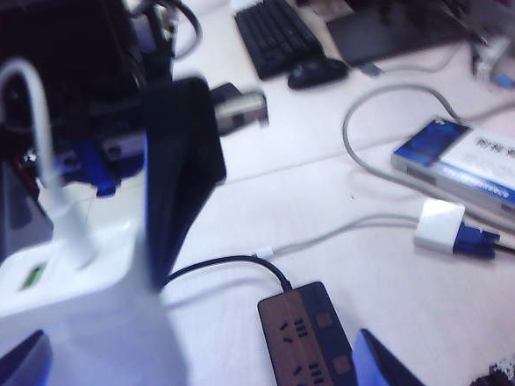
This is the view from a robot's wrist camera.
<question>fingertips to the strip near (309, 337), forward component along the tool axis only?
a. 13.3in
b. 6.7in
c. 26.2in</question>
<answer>b</answer>
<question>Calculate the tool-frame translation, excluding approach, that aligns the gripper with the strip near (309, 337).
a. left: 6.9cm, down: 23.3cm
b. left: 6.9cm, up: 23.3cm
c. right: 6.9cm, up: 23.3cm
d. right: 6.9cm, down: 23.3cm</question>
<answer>d</answer>
